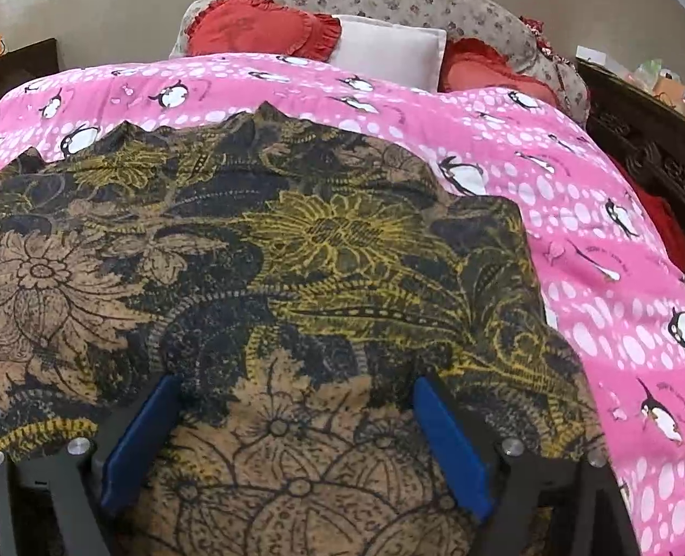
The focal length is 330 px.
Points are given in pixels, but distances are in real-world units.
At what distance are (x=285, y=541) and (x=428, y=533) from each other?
0.04 m

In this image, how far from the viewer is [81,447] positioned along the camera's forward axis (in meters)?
0.06

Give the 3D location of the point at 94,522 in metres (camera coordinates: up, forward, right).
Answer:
(-0.047, 0.036, -0.045)

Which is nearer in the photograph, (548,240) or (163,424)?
(163,424)

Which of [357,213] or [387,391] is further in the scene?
[357,213]

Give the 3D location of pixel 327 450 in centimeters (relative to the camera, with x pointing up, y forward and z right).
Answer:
(-5.6, 9.8, -0.3)

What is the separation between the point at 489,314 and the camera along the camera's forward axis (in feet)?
0.47

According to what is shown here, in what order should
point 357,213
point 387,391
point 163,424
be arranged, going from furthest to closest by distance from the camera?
1. point 357,213
2. point 387,391
3. point 163,424

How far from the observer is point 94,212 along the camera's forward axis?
154mm

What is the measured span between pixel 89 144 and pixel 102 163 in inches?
3.17

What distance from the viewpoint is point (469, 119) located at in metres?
0.35

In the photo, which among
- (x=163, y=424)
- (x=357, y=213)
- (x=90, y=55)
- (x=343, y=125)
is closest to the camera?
(x=163, y=424)

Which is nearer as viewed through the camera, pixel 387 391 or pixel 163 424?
pixel 163 424

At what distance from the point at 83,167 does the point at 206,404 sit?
218mm

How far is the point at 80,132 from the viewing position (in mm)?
235

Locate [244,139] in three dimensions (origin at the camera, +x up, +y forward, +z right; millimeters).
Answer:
(98, 212, -67)

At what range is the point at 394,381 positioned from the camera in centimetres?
11.6

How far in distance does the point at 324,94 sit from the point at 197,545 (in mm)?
332

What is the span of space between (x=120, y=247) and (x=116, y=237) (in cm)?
1.0

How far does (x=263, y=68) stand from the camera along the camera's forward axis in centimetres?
34.4

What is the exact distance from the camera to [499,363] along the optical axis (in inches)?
4.95

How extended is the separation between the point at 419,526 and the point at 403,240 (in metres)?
0.13

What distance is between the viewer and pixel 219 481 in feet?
0.27
